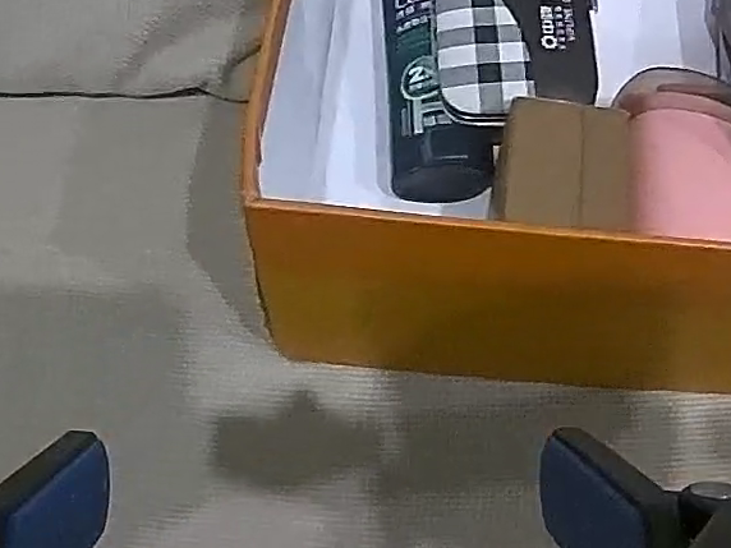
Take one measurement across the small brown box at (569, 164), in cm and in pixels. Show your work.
Real size ≈ 4.4 cm
Edge pixels: (499, 160), (629, 169)
Size in pixels = √((629 - 499)² + (169 - 160)²) = 130 px
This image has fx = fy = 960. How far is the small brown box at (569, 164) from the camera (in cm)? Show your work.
Depth = focal length · real size / size in pixels = 960 · 4.4 / 130 = 32.5 cm
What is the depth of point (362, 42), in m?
0.407
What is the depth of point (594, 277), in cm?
25.9
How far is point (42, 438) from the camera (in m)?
0.339
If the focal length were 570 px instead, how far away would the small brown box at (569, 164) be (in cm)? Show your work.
Depth = focal length · real size / size in pixels = 570 · 4.4 / 130 = 19.3 cm
